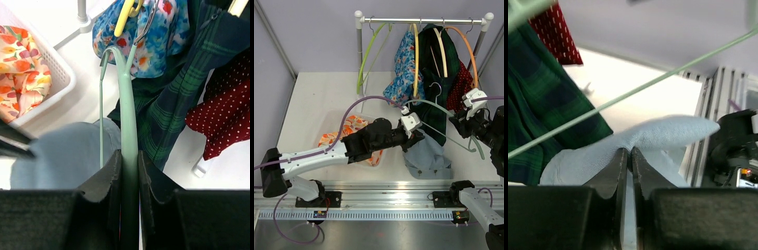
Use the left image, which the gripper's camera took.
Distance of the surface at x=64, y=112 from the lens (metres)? 0.541m, roughly.
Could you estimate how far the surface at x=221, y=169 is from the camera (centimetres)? About 53.1cm.
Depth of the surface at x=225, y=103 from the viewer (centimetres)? 31.6cm.
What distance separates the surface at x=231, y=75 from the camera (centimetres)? 30.8cm from the camera.
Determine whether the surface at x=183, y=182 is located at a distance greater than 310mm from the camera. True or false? true
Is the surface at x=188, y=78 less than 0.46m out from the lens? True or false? true
